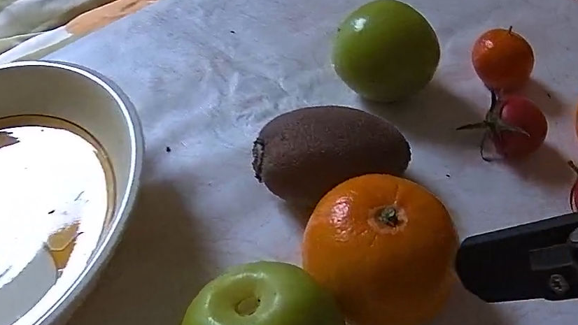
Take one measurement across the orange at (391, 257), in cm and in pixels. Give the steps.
True span: about 5.8 cm
Edge pixels: (333, 188), (437, 312)
Apparent span = sqrt((437 - 333)^2 + (312 - 188)^2) = 162 px
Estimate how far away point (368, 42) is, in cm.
23.8
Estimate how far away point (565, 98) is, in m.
0.259
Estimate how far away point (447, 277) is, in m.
0.171
